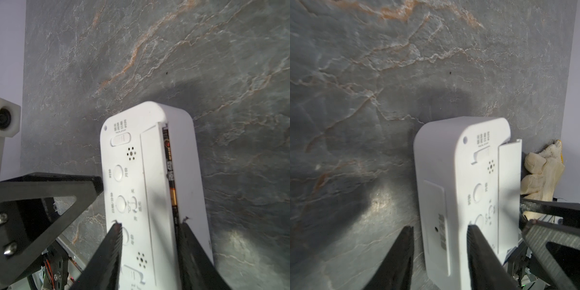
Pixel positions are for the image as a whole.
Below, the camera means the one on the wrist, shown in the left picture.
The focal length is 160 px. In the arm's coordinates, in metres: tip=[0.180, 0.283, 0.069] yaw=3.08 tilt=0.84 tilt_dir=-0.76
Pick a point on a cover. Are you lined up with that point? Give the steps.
Cover: at (154, 175)
Going straight down, the gripper lands at: (151, 232)
Error right in the picture ≈ 0.001 m
Error up in the picture ≈ 0.031 m
Picture right, in the arm's axes = (cos(yaw), sin(yaw)) = (cos(3.08), sin(3.08)) = (-0.998, 0.062)
Picture up, in the arm's axes = (-sin(yaw), cos(yaw)) = (-0.062, -0.998)
Move = error right × picture right + error up × picture up = 0.001 × (-0.998, 0.062) + 0.031 × (-0.062, -0.998) = (-0.003, -0.031) m
Target = tip + move = (0.180, 0.283) + (-0.003, -0.031) = (0.177, 0.252) m
Distance to move = √((-0.003)² + (-0.031)²) = 0.031 m
Lined up (within 0.02 m)? 0.031 ≥ 0.02, so no
